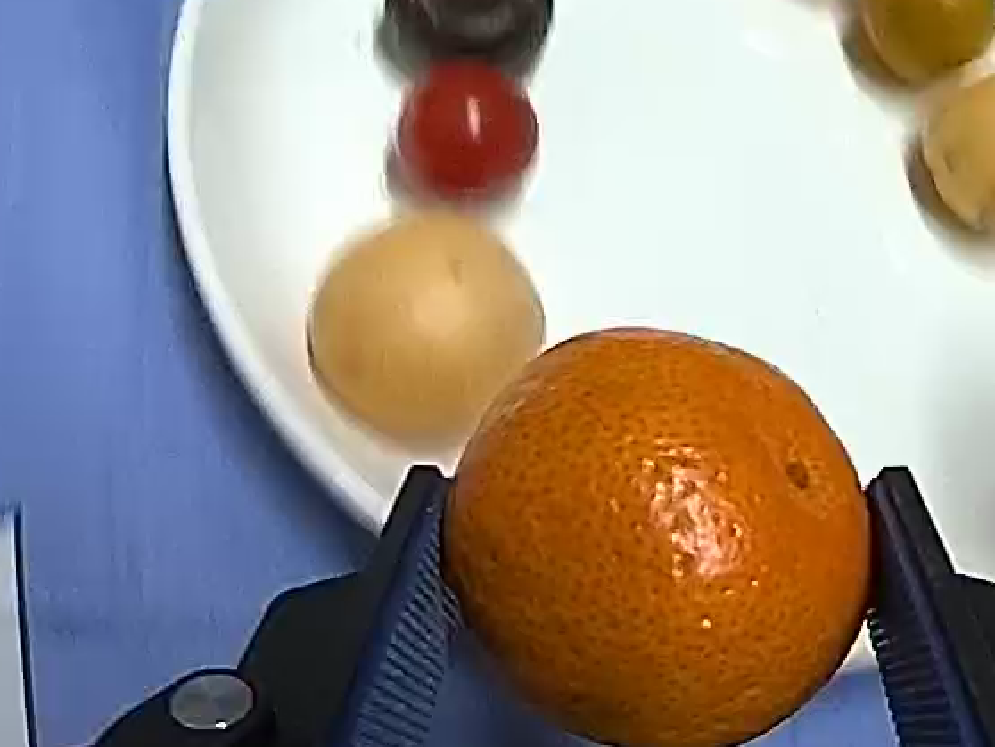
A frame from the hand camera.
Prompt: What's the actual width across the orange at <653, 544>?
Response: 44 millimeters

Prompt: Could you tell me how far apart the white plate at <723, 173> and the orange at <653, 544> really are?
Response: 179 millimeters

